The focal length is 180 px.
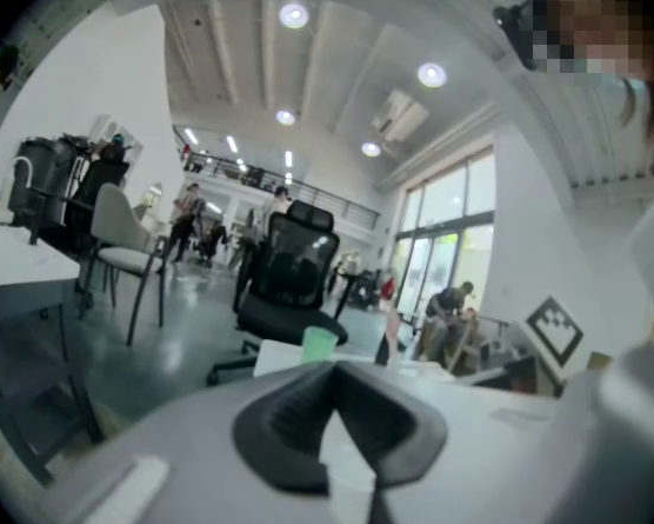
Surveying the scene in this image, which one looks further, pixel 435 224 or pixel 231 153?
pixel 231 153

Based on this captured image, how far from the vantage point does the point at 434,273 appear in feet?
12.03

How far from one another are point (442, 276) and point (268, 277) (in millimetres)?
3718

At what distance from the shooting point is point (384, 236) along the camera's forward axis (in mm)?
5600

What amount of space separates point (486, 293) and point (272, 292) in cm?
296.8

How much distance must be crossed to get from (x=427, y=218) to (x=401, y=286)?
2.01m

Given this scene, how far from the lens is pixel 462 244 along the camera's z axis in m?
3.11

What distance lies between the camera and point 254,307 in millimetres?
737

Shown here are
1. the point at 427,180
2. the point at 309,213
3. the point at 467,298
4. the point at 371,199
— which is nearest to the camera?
the point at 309,213

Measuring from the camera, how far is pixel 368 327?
9.697 feet

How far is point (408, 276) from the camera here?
4507mm

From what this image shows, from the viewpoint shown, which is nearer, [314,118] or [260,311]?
[260,311]

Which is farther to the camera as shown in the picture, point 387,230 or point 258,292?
point 387,230

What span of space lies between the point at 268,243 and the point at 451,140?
4.68 meters

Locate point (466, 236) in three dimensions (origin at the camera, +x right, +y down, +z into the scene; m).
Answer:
(2.851, -0.572, 3.071)

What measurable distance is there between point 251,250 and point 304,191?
5.32m

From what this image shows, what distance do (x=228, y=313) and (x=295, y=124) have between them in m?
6.10

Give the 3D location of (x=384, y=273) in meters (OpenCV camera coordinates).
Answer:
(1.582, 0.318, 4.764)

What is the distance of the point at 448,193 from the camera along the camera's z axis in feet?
12.37

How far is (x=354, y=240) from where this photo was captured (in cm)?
577.8

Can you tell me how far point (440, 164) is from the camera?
3.81 meters

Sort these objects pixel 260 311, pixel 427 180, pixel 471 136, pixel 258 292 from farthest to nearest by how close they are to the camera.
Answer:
pixel 427 180 > pixel 471 136 > pixel 258 292 > pixel 260 311

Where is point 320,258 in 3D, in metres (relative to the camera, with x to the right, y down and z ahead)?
(-0.044, -0.024, 1.189)
